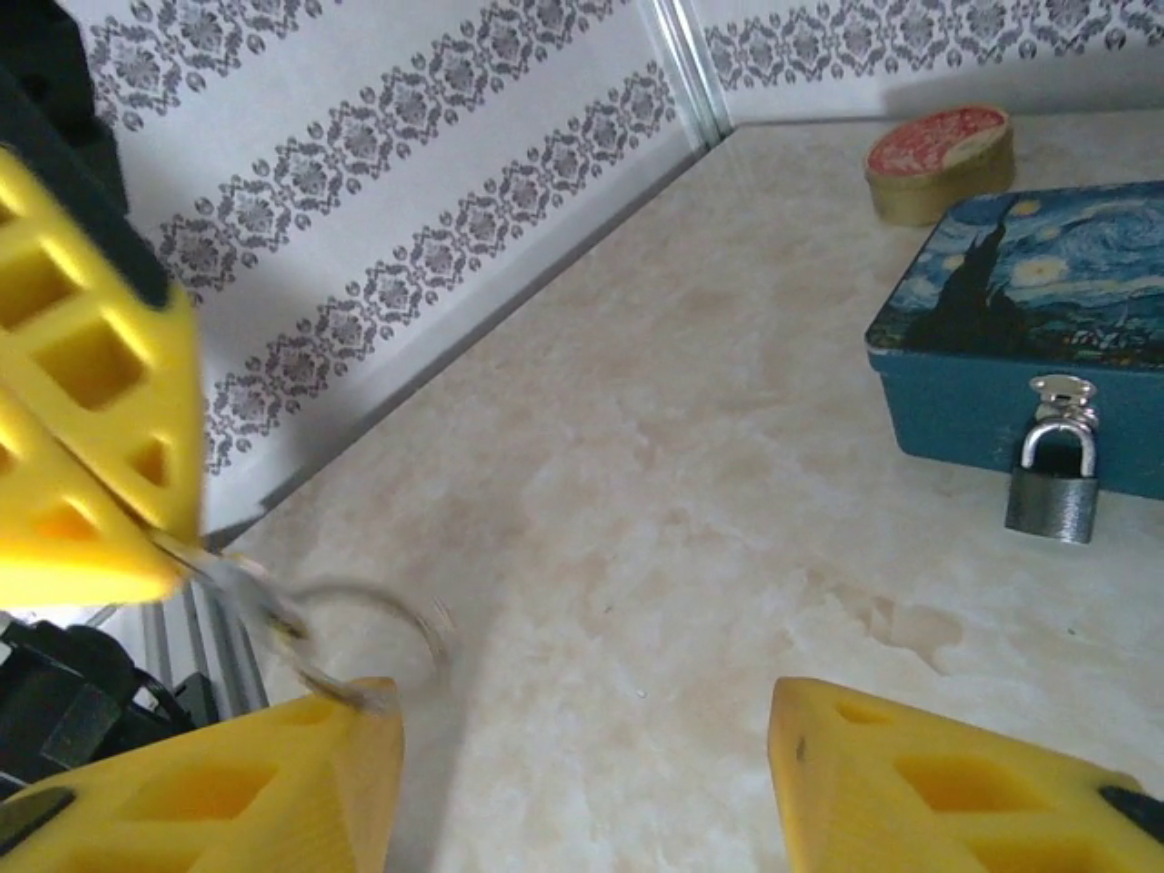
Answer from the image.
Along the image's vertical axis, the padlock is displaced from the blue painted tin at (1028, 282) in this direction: down.
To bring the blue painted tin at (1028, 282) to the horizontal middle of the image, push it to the left.
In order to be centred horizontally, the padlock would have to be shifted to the left.
